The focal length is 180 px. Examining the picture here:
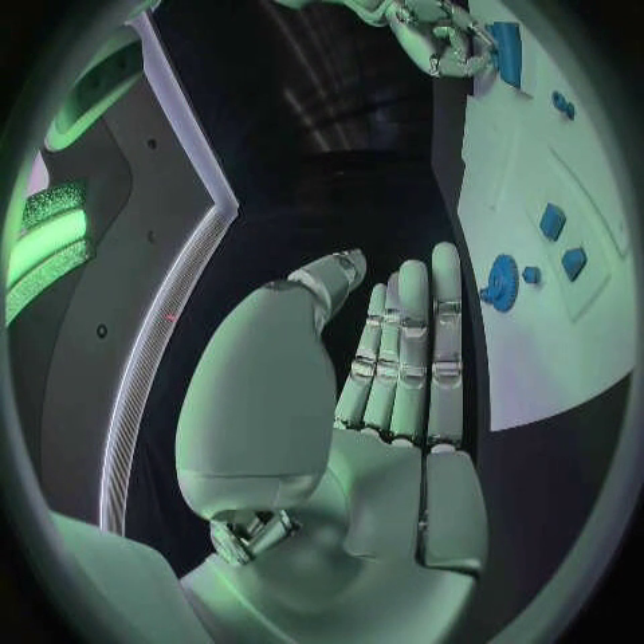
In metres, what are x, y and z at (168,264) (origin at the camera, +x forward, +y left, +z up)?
(1.033, 1.155, 0.340)

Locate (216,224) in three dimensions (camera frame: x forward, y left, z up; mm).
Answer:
(1345, 938, 685)

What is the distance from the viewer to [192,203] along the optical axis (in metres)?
1.154

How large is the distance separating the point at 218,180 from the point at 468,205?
185.9 centimetres

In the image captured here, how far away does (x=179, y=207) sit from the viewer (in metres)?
1.059

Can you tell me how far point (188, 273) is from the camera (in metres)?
1.152

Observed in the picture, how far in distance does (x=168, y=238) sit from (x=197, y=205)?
34.9 centimetres

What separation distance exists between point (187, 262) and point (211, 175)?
27.90 inches

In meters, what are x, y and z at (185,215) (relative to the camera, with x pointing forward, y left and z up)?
(1.117, 1.110, 0.689)

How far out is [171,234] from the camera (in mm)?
1032

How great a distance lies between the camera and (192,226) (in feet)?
3.862

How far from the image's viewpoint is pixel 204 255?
1262 millimetres

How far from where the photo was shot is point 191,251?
3.818 feet

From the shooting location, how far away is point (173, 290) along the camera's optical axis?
3.472 ft

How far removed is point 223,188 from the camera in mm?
1374

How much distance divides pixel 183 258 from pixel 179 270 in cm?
8.3
